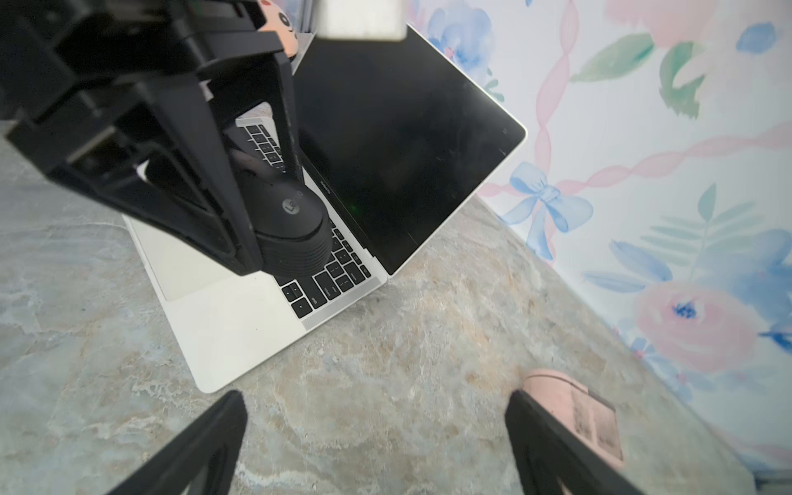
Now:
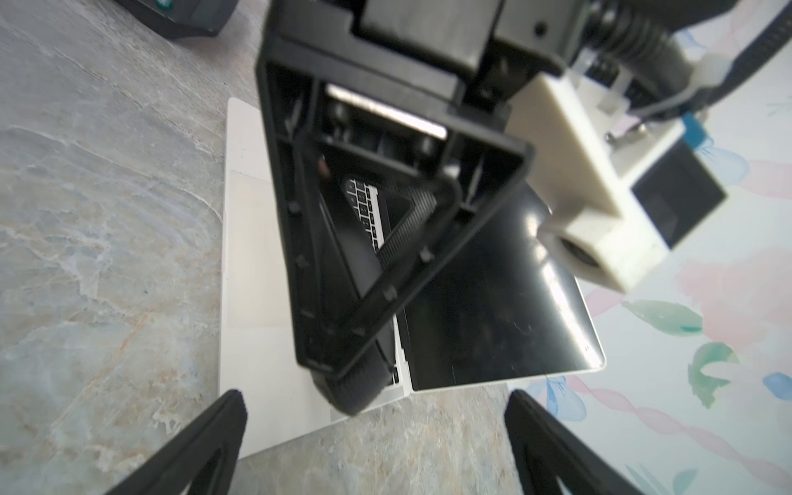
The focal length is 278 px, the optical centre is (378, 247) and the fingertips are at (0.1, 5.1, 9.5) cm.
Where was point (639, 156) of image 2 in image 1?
out of view
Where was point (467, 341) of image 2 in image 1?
[409, 204]
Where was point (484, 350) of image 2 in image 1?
[424, 200]
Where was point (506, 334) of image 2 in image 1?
[436, 173]
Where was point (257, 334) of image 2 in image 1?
[199, 296]
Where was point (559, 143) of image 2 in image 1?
out of view
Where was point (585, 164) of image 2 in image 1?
out of view
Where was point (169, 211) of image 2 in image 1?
[77, 245]
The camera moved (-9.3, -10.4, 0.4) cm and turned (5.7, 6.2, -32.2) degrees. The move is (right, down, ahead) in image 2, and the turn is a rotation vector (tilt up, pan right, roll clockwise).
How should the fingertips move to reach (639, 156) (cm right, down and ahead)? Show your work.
In image 1: out of view, so can't triangulate
Depth by eye ~ 9.2 cm
Right of the camera ~ 8.7 cm
Down from the camera ~ -2.8 cm
Offset = (right, down, depth) - fingertips = (8.7, -2.8, 9.2) - (0.1, 5.1, 9.5) = (8.6, -7.9, -0.3) cm
If I closed now, would that point be between the fingertips? no
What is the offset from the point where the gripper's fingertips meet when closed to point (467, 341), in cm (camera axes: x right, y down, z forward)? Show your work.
In image 1: (409, 204)
Lens distortion: small, but non-square pixels can throw off triangulation
Depth by eye ~ 33.2 cm
Right of the camera ~ 10.6 cm
Down from the camera ~ 10.5 cm
Offset = (right, down, depth) - fingertips = (10.6, 10.5, 33.2) - (0.1, 5.1, 9.5) = (10.5, 5.4, 23.7) cm
If I closed now, would that point be between the fingertips? no
